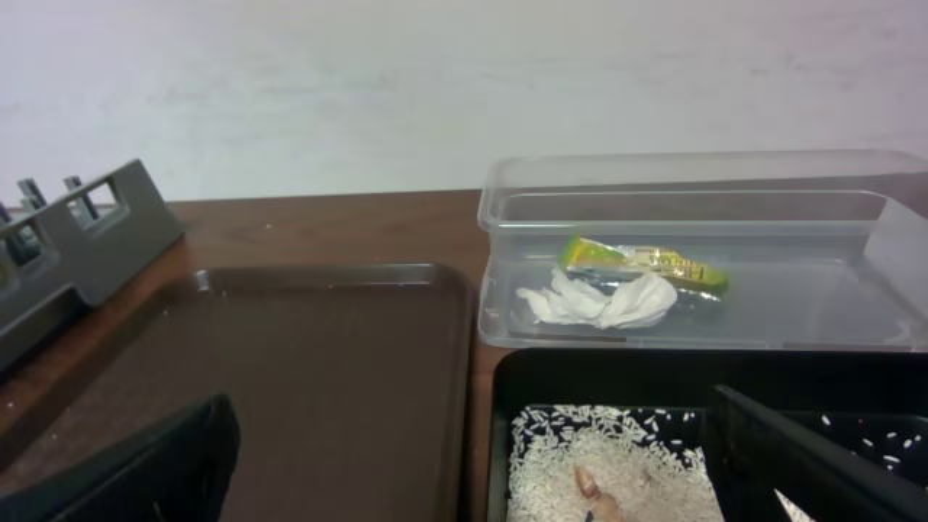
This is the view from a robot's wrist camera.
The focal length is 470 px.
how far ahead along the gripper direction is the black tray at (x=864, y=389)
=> 147 millimetres forward.
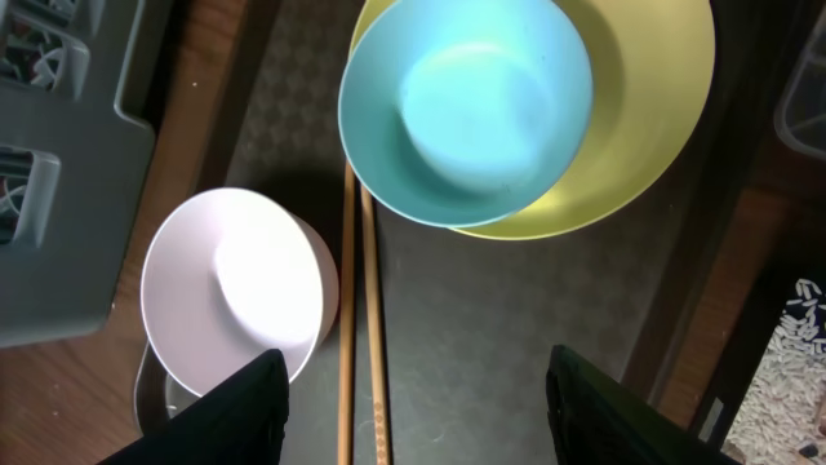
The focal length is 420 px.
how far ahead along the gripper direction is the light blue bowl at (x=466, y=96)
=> 182 millimetres forward.
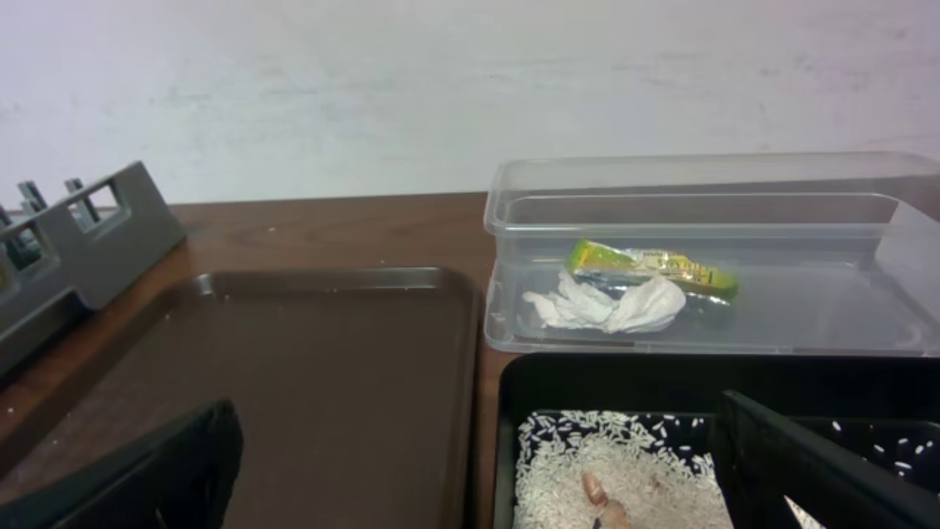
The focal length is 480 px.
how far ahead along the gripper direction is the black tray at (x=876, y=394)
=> 147 millimetres forward.
